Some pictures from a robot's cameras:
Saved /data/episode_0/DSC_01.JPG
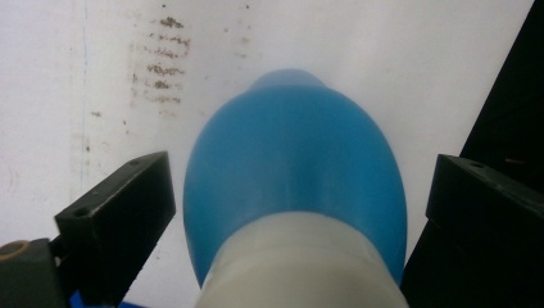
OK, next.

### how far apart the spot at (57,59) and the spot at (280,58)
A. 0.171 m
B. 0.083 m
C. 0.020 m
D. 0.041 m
A

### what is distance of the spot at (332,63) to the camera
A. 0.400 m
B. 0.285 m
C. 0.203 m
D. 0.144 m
C

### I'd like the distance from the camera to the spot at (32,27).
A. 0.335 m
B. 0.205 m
B

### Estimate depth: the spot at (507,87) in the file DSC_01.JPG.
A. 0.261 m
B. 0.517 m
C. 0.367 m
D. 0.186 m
A

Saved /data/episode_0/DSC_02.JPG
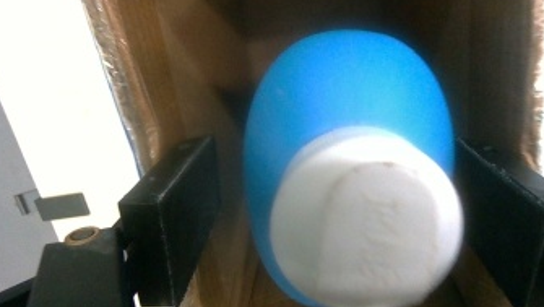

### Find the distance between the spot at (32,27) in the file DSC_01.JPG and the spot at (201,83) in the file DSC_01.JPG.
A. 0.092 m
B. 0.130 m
B

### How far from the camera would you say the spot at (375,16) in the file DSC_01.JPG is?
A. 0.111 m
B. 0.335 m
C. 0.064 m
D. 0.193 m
D

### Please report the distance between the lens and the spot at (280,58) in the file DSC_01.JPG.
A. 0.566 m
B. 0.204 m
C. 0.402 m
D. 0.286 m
B

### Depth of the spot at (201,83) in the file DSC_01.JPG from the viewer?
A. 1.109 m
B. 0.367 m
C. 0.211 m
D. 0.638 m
C

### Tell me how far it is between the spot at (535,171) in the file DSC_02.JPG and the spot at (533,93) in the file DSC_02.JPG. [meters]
0.019 m

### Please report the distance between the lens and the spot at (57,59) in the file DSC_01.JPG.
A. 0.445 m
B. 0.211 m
B

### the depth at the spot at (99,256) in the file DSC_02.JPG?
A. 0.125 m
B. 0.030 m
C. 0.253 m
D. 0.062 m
D

